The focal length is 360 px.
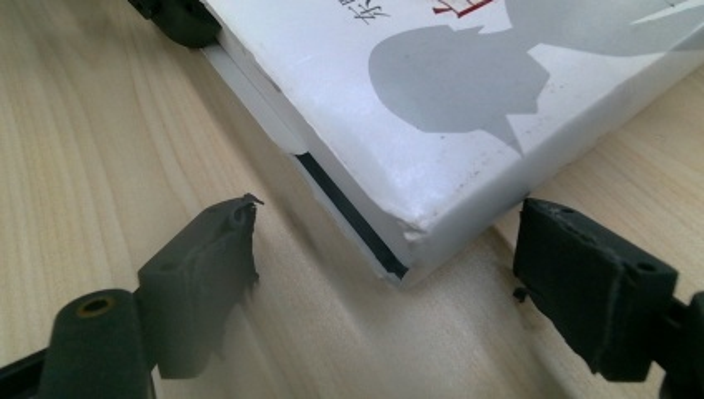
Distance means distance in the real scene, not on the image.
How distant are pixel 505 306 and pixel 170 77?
147 millimetres

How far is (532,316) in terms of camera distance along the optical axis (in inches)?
3.77

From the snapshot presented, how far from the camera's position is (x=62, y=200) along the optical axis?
11.6 centimetres

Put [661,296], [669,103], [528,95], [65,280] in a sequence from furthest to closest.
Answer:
1. [669,103]
2. [65,280]
3. [528,95]
4. [661,296]

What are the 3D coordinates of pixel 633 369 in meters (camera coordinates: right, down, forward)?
(0.050, 0.030, 0.063)

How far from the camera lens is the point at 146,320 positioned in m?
0.06

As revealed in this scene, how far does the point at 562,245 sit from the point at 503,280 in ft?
0.10

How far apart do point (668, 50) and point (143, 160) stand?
157 millimetres

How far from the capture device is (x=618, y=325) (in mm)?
62

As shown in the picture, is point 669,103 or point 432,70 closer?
point 432,70

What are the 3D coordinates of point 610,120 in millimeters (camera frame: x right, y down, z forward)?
(67, -20, 93)

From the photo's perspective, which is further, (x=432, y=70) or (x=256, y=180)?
(x=256, y=180)

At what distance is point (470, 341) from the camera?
93 mm

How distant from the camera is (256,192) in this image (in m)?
0.12

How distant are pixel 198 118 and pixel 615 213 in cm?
14.4

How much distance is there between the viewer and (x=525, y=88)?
82mm

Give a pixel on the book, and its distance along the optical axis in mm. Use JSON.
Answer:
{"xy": [432, 92], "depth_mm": 82}

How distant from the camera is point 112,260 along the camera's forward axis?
0.11 meters
